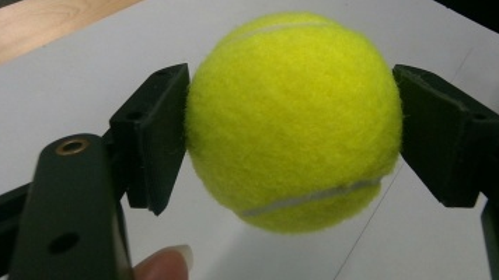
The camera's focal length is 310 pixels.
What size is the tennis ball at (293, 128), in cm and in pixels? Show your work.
Actual size ~ 6.8 cm
Endpoints: (293, 13), (293, 233)
Size in the image = 233 - 13 = 220 px
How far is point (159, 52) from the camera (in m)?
0.281
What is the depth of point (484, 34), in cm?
38.5
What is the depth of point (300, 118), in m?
0.080
